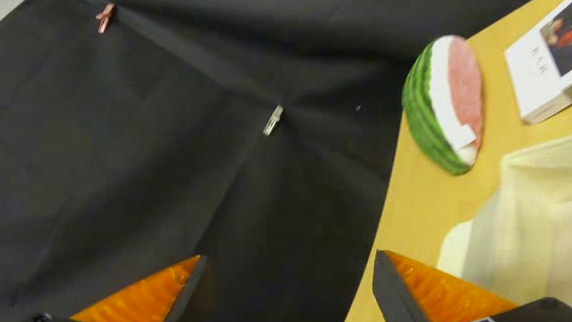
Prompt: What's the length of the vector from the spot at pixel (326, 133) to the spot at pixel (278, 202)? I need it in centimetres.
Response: Close to 30 centimetres.

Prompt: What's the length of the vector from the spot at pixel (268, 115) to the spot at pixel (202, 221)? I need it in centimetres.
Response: Close to 42 centimetres.

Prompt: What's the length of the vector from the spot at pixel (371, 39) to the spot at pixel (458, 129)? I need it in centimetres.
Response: Close to 41 centimetres.

